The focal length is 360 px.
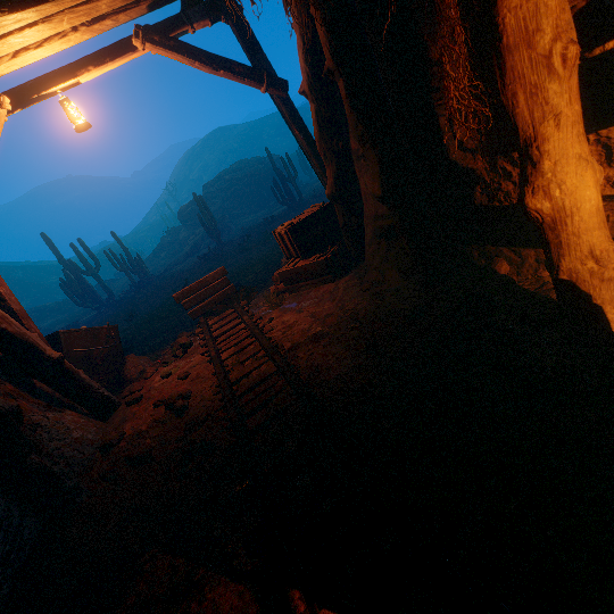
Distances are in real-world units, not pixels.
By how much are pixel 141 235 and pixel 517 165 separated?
76.4 metres

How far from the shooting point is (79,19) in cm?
451

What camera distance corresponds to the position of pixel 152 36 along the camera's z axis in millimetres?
5033

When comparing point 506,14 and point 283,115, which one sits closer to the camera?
point 506,14

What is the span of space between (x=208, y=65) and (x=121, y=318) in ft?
43.0

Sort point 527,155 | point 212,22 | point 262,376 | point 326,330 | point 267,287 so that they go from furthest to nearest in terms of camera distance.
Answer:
point 267,287, point 212,22, point 326,330, point 262,376, point 527,155

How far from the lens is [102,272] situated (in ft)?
173

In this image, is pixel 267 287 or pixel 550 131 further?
pixel 267 287

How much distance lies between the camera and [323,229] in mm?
6307

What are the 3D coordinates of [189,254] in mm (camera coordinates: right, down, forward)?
(-8682, -3829, 26923)

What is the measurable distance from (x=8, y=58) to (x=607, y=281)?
6.61 meters

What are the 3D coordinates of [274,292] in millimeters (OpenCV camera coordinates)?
(-603, -247, 6701)

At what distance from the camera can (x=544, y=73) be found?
6.43ft

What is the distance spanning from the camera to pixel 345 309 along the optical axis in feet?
16.3

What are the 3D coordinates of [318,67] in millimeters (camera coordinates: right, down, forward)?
(134, -2760, 4296)

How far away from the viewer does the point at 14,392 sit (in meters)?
4.09

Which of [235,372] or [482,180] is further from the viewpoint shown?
[235,372]

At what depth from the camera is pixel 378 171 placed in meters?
3.92

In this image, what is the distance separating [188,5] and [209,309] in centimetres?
479

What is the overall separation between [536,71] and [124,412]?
5694 mm

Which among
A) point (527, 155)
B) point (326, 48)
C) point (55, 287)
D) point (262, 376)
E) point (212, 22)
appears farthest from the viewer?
point (55, 287)

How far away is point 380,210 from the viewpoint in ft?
16.1

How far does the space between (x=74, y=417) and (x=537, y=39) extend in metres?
5.64
